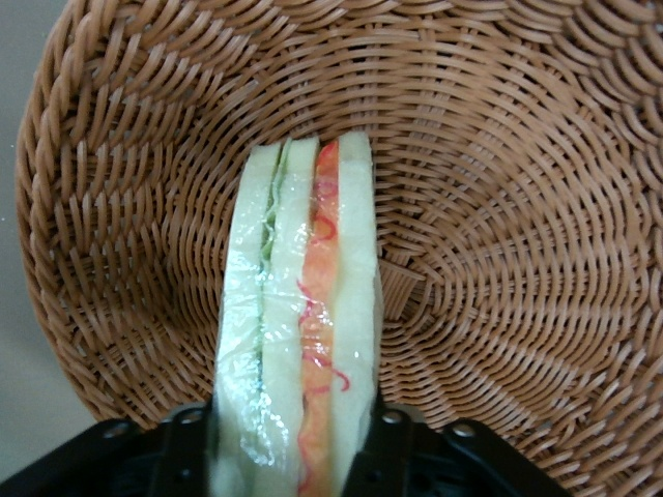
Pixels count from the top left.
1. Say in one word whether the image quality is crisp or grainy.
Grainy
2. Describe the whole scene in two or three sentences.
A plastic-wrapped sandwich with white bread, a thin green layer and an orange-red filling is held between black gripper jaws at the bottom of the view. Behind it is a round, brown woven wicker basket that fills most of the frame. A plain grey surface shows at the left edge.
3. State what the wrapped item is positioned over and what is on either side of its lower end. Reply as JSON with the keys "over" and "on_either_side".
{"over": "wicker basket", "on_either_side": "black gripper jaws"}
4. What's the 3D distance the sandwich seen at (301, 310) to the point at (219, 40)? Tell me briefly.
10.3 centimetres
